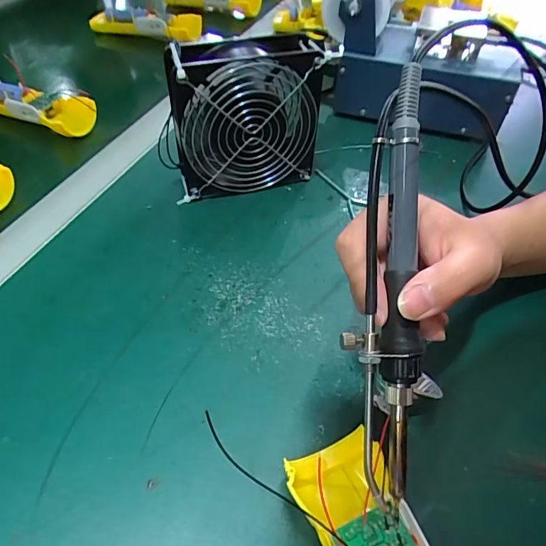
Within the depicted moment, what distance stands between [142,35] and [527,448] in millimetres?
668

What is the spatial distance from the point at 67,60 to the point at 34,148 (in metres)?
0.833

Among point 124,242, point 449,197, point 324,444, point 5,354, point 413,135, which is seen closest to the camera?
point 413,135

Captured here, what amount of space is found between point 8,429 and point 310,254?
0.238 metres

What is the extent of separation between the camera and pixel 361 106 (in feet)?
1.545

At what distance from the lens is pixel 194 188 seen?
386mm

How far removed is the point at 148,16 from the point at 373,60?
0.374 meters

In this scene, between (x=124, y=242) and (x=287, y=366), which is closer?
(x=287, y=366)

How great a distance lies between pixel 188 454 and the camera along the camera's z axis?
0.255 meters

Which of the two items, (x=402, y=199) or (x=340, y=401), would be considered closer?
(x=402, y=199)

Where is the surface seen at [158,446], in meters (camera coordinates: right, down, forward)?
(-0.068, 0.103, 0.256)

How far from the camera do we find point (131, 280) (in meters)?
0.336

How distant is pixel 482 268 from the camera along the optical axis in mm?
202

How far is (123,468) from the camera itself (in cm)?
24.7

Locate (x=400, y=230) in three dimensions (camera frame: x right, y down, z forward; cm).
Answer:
(6.1, -2.0, 20.5)

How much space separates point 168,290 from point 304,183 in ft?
0.561

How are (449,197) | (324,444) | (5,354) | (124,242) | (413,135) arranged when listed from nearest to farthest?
(413,135), (324,444), (5,354), (124,242), (449,197)

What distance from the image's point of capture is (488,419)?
27.2cm

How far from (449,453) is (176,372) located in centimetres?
17.6

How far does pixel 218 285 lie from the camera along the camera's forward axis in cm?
33.5

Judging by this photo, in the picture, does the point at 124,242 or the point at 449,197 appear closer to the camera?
the point at 124,242

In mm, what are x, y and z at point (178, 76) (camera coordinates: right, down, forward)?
(-67, -139, 305)

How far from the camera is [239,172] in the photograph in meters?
0.385
